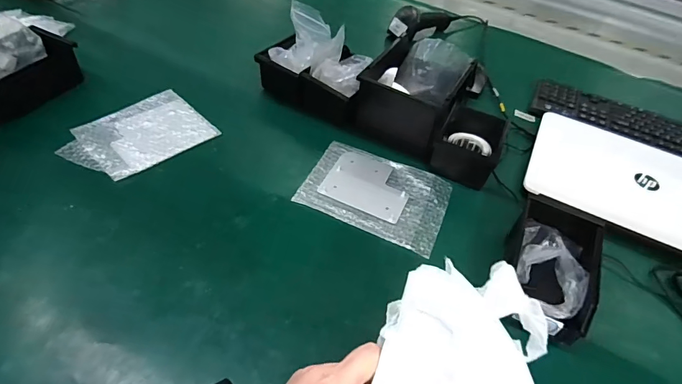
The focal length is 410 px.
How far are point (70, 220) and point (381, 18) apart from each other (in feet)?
2.687

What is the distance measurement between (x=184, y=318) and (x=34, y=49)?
1.853 feet

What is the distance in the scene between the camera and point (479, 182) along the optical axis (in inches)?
26.71

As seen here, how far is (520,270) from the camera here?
509mm

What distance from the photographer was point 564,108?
0.824 meters

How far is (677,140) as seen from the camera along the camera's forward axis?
0.782m

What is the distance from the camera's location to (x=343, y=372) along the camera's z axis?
0.278 metres

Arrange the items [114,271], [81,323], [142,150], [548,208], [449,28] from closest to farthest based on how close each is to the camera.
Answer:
[81,323] < [114,271] < [548,208] < [142,150] < [449,28]

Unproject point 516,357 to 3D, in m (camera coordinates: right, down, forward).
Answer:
(0.118, 0.111, 0.274)

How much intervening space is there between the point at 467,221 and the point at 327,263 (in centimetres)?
22.7

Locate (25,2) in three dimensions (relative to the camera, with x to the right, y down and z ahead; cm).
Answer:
(-71.2, -42.9, 93.5)

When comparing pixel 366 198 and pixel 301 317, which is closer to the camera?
pixel 301 317

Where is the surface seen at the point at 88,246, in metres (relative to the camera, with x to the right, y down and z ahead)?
(-0.344, 0.074, 0.567)

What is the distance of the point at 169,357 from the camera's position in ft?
1.538

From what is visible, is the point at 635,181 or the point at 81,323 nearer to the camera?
the point at 81,323

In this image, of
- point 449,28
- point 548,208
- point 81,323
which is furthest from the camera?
point 449,28

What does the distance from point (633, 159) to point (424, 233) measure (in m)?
0.438

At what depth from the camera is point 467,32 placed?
1049 millimetres

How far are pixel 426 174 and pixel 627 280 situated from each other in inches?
12.76

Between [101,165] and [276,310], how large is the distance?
14.43 inches

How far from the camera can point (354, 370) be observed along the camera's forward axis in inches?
10.99

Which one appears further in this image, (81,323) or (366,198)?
(366,198)

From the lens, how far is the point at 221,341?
478 mm
